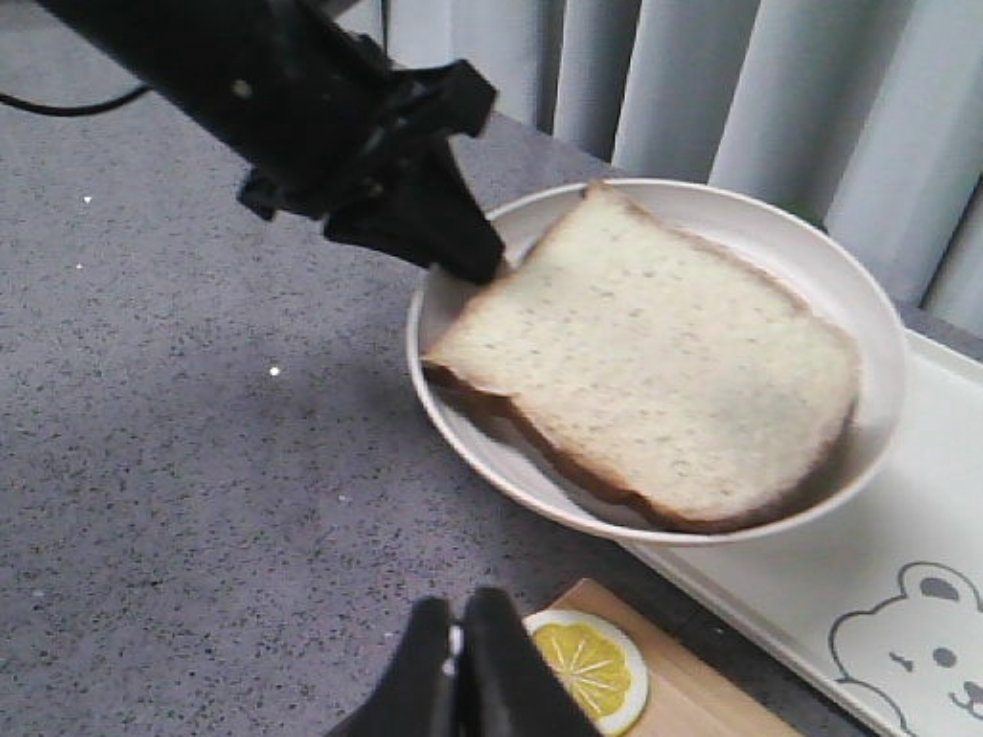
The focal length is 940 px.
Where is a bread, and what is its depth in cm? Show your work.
Location: (679, 383)
Endpoints: (512, 270), (813, 475)
Size in pixels = √((813 - 512)² + (475 - 270)²) = 364 px
Actual size ≈ 14.8 cm
Depth = focal length · actual size / size in pixels = 940 · 14.8 / 364 = 38.2 cm
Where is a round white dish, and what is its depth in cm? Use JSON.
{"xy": [801, 257], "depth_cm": 41.1}
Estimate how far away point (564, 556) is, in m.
0.433
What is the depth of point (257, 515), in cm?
44.3
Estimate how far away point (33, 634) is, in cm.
38.4
